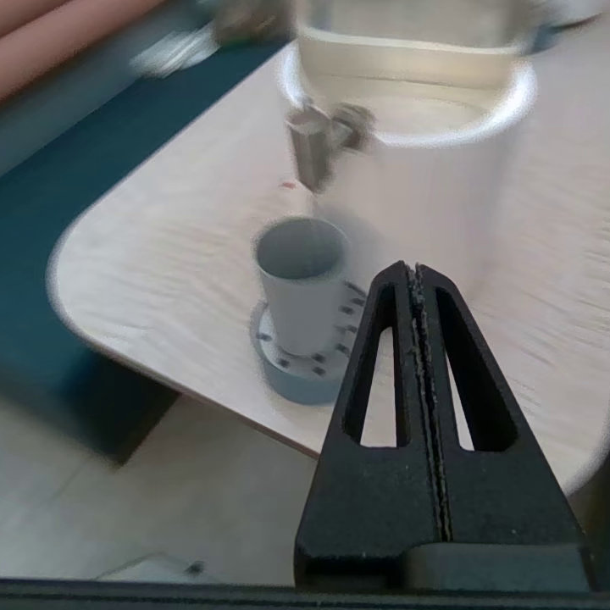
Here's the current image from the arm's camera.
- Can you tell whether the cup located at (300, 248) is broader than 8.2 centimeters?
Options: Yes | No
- No
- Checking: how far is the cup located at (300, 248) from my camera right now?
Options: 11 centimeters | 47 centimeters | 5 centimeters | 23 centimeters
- 47 centimeters
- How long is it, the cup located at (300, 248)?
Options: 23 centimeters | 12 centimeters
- 12 centimeters
